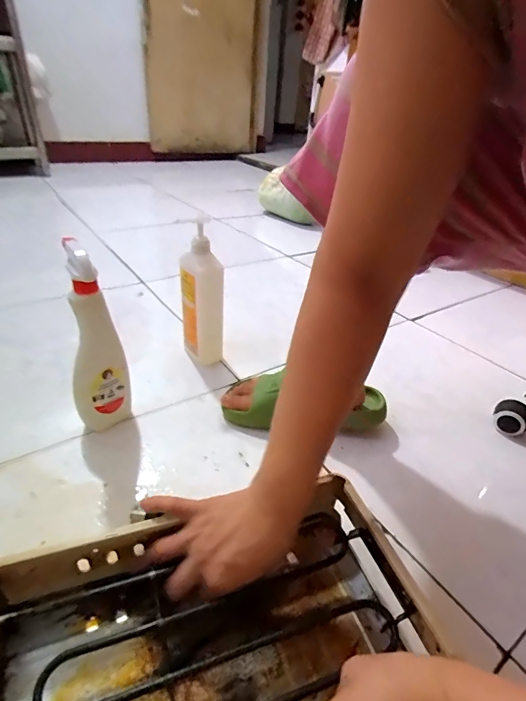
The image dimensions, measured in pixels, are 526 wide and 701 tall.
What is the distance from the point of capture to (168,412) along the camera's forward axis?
0.607 m

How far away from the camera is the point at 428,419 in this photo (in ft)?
1.988

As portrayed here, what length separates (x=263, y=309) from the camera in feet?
2.993

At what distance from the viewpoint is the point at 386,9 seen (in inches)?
8.31

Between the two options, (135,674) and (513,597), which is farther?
(513,597)

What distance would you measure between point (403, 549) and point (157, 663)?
28.9 centimetres

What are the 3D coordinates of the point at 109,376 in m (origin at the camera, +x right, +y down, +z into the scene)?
(-0.214, 0.037, 0.533)

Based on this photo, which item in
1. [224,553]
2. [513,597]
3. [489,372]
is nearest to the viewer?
[224,553]

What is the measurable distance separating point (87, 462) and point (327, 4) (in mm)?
2283

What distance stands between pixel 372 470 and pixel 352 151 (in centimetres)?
43.0

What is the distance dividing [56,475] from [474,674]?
480mm

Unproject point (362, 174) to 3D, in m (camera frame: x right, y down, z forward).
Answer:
(0.072, -0.126, 0.273)

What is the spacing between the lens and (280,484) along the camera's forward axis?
12.76 inches

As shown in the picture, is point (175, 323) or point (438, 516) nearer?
point (438, 516)

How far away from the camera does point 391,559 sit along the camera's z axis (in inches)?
13.76

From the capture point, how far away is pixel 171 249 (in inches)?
64.17

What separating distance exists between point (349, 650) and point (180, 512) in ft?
0.645

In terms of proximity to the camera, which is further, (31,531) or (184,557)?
(31,531)

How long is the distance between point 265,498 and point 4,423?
46.1 centimetres

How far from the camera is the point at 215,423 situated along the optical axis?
594 millimetres

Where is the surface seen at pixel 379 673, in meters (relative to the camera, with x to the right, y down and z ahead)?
(0.076, 0.211, 0.250)

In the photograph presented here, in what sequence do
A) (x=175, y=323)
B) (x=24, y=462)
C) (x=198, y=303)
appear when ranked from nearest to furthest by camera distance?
(x=24, y=462), (x=198, y=303), (x=175, y=323)

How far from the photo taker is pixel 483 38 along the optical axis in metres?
0.193
